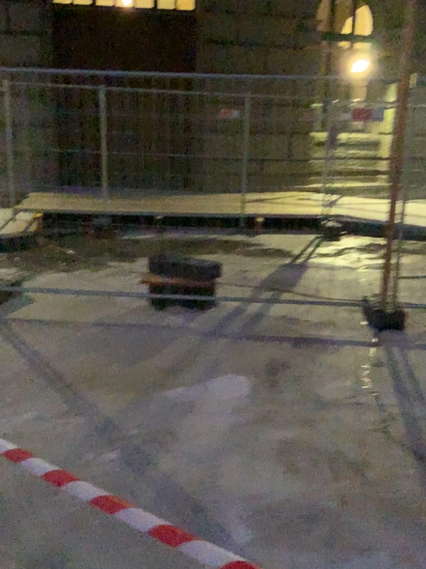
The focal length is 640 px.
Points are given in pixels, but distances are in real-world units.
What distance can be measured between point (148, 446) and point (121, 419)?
34 centimetres

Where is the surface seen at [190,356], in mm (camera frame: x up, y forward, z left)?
(-497, 4418, 154)

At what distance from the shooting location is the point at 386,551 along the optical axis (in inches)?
92.9

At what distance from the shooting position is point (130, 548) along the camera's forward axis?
239 cm

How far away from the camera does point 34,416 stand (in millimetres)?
3394

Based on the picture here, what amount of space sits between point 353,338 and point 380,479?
2026 millimetres

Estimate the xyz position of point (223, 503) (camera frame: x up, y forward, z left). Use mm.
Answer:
(-915, 2661, -45)

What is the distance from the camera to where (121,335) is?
4.79m

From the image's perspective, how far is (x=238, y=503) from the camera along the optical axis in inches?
105

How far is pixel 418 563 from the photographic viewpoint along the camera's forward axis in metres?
2.30

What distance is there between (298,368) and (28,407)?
174 centimetres

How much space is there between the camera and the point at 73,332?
479cm

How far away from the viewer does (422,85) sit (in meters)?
4.83

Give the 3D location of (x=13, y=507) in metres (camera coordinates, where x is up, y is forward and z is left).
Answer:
(-0.90, 2.60, 0.81)

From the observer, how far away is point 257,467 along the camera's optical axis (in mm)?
2968
